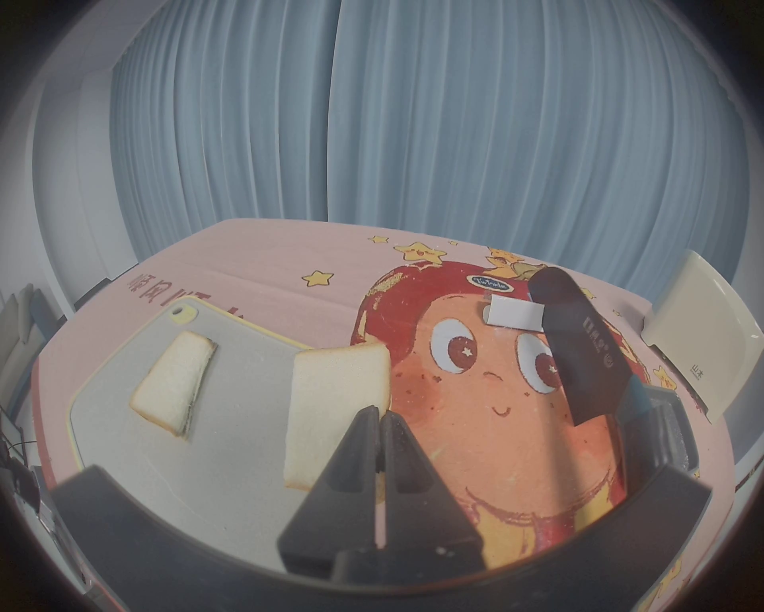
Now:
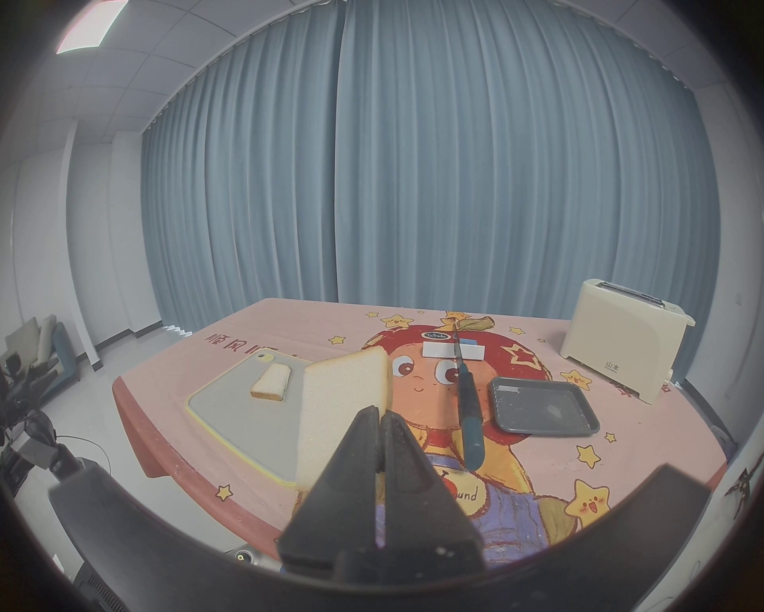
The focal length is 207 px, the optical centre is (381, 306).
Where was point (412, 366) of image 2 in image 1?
[473, 346]
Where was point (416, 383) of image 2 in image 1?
[493, 391]
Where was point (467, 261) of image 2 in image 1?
[497, 193]
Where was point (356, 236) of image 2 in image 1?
[356, 145]
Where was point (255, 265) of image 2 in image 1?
[228, 187]
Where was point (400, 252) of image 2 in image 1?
[412, 169]
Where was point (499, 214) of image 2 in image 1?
[544, 143]
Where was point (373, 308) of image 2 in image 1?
[379, 232]
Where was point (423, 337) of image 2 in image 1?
[471, 284]
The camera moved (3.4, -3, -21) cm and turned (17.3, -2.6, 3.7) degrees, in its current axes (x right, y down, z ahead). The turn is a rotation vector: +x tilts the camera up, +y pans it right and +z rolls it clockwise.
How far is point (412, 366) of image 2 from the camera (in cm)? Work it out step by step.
In image 1: (473, 346)
Lens distortion: small
With the camera's turn undone = (473, 346) rotated by (-17.3, 2.6, -3.7) degrees = (501, 411)
Parallax in x = 501 - 412 = 89 px
Pixels from centre = 501 - 381 = 120 px
Depth = (focal length * move right - pixels from centre * move ahead) / parallax = (207 * 3.4 - 120 * (-21)) / 89 = (703.8 - (-2520)) / 89 = 3223.8 / 89 = 36.2 cm
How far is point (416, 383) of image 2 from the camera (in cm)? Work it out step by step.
In image 1: (493, 391)
Lens distortion: too large to triangulate
Depth by eye ≈ 31.4 cm
